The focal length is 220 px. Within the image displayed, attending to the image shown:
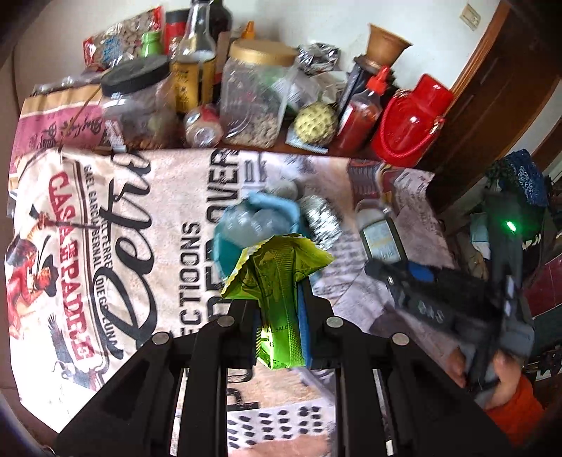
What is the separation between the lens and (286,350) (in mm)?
100

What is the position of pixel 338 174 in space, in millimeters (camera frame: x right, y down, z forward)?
(88, -81, 319)

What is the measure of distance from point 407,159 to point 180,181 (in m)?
0.343

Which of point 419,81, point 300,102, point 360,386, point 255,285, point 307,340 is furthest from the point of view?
point 300,102

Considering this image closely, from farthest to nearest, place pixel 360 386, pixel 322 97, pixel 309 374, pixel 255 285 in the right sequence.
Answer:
pixel 322 97 → pixel 309 374 → pixel 255 285 → pixel 360 386

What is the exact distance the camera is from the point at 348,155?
1.171 ft

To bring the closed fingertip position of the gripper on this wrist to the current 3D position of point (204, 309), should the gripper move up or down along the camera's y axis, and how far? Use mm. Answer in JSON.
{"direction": "down", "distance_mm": 46}

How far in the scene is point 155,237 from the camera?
21.1cm

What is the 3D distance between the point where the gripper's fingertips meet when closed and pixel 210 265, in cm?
11.0

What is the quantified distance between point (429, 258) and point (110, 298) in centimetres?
43.2

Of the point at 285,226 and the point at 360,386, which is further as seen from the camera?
the point at 285,226

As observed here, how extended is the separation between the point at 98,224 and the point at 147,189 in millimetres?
81

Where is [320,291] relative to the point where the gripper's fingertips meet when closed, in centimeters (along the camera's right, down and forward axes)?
(4.3, 3.5, 9.4)

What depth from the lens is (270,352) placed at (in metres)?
0.103

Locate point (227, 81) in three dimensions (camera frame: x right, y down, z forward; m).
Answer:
(-0.067, -0.181, 0.219)

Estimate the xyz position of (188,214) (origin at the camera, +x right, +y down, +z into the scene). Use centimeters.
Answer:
(-10.7, -1.4, 23.3)

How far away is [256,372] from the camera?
0.171m

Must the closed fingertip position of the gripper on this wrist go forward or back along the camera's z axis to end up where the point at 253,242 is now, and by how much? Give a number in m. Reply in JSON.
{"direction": "forward", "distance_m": 0.048}

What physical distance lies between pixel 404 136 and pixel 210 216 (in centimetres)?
30.8

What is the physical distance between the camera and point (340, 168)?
32.6cm

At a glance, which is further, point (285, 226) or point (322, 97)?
point (322, 97)

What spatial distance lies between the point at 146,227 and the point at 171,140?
125mm

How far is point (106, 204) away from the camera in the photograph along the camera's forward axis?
0.207 m

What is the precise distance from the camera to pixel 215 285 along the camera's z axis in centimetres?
20.4

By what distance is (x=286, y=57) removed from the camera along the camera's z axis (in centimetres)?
20.2

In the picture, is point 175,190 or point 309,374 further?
point 175,190

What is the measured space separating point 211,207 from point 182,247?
5.9cm
